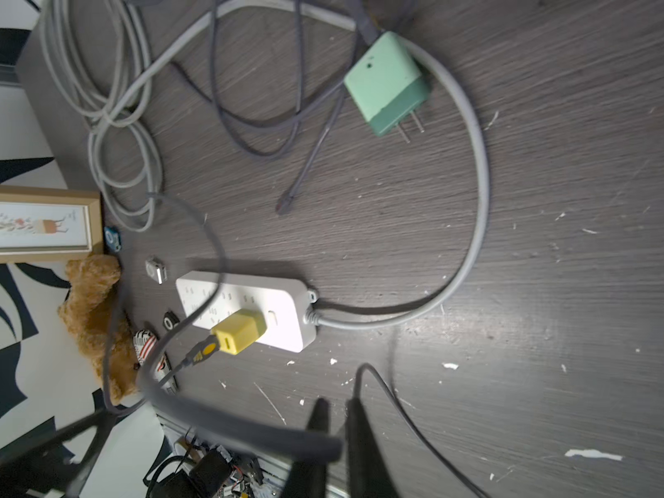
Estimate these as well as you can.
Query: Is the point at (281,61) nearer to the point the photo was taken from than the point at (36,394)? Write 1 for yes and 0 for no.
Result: 1
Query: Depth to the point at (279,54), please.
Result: 9.8 inches
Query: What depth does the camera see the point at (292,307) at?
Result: 11.6 inches
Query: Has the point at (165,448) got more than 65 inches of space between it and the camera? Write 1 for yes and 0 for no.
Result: 0
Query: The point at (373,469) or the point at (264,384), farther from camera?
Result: the point at (264,384)
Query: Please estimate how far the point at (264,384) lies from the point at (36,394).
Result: 20.9 inches
